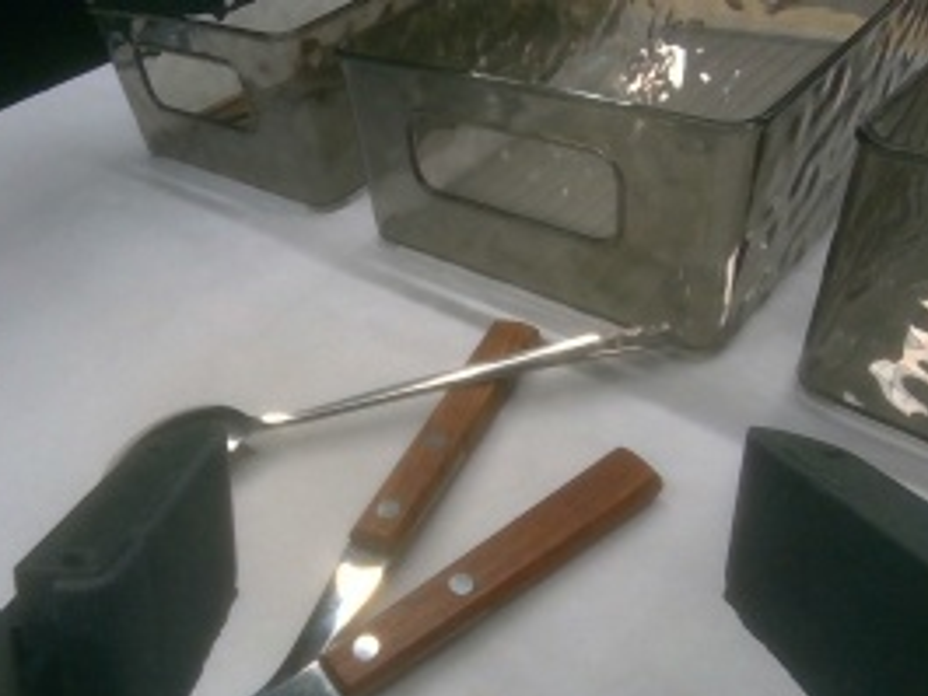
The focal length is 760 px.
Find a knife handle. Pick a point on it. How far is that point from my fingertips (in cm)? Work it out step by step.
Where the fingertips would meet: at (472, 464), depth ≈ 11.2 cm
Knife handle: at (544, 536), depth ≈ 18.8 cm
Ahead = object depth - fingertip depth = 18.8 - 11.2 = 7.6 cm
Right of the fingertips ≈ 2.4 cm
Down from the fingertips ≈ 2.2 cm
Distance = √(ahead² + right² + down²) = √(7.6² + 2.4² + 2.2²) = 8.3 cm
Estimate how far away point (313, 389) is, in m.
0.258
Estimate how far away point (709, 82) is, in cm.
37.5
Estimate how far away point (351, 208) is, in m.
0.340
